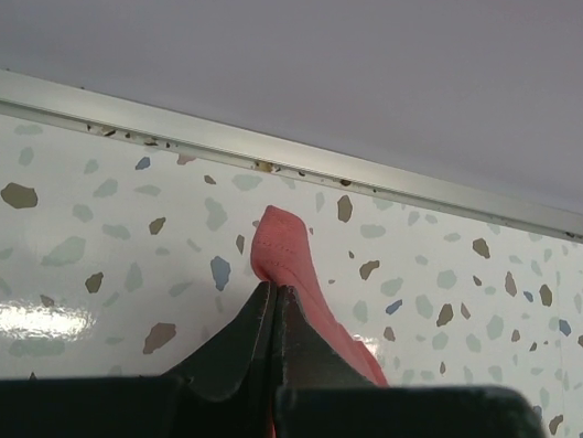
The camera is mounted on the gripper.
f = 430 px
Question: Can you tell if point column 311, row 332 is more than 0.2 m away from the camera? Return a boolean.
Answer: False

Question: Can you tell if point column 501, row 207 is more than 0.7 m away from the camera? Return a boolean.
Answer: False

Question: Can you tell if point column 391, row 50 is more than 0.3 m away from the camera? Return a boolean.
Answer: False

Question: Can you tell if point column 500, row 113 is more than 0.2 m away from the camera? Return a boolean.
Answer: True

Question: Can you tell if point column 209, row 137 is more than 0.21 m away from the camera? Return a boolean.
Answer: True

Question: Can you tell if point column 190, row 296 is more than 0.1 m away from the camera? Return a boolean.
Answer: True

